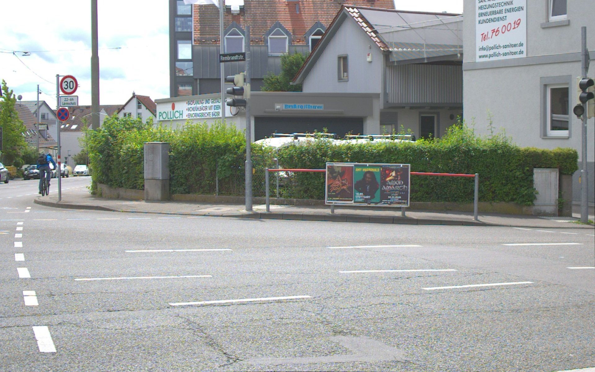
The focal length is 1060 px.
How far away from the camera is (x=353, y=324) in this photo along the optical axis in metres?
9.16

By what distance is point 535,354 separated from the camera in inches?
323

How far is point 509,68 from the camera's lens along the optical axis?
31.8 meters

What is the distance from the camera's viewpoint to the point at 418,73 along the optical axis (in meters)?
37.6

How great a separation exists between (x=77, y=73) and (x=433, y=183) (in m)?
12.3

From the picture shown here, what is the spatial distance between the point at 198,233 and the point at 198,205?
7835mm

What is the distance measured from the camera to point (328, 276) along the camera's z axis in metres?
12.0

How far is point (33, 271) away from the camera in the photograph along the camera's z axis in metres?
11.8

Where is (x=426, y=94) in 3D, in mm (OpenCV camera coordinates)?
(4655, -3110, 37806)

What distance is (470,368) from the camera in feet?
25.0

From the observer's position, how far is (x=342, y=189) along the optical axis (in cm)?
2338

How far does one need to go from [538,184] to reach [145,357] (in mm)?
18244

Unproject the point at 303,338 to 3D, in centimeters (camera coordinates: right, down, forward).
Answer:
(6, 123, 837)

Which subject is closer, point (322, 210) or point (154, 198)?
point (322, 210)

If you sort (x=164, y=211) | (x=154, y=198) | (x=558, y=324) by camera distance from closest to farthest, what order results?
(x=558, y=324)
(x=164, y=211)
(x=154, y=198)

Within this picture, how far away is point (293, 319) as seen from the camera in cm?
921

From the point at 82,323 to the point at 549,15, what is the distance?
24262 mm

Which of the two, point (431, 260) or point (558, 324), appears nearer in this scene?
point (558, 324)

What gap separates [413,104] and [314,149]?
499 inches

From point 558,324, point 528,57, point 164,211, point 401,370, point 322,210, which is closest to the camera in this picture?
point 401,370

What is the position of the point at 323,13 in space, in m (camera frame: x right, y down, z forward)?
(1.64, -9.97, 63.14)

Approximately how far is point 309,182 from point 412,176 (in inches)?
138

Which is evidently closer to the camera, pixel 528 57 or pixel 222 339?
pixel 222 339
